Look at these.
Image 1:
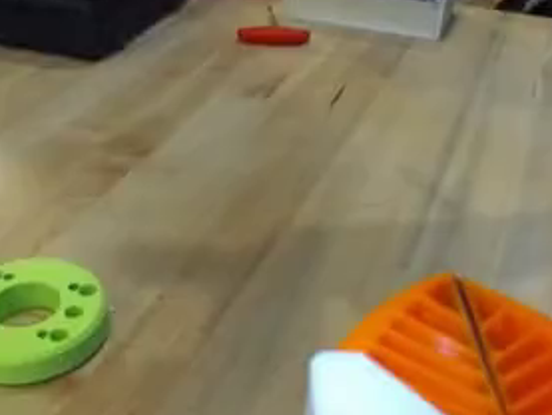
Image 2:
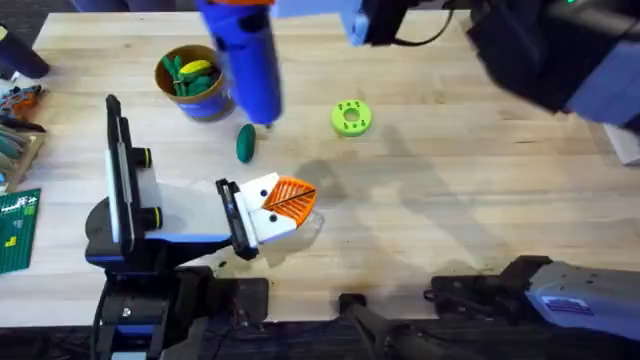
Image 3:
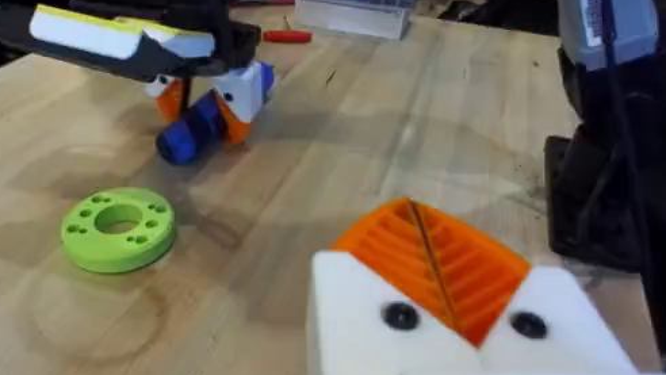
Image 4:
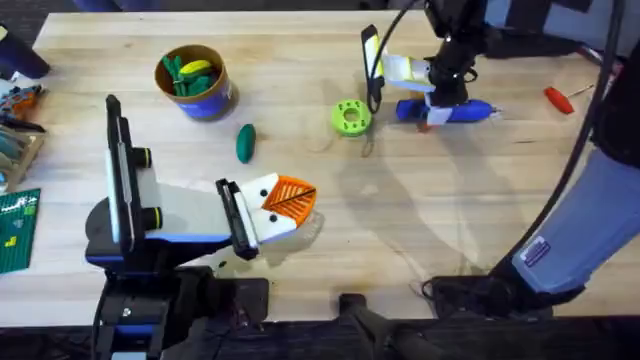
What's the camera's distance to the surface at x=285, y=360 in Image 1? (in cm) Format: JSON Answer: {"estimate_cm": 39.7}
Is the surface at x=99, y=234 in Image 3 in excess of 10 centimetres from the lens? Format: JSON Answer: {"estimate": true}
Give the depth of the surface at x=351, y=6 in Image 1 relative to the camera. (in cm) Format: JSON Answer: {"estimate_cm": 84.3}
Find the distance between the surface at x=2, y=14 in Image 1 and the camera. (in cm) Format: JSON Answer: {"estimate_cm": 74.3}
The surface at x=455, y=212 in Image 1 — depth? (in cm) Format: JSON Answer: {"estimate_cm": 53.4}
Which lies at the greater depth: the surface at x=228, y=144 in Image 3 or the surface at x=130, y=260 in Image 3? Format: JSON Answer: {"estimate": "surface at x=228, y=144 in Image 3"}
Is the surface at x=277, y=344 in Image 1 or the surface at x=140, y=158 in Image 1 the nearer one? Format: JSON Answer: {"estimate": "surface at x=277, y=344 in Image 1"}
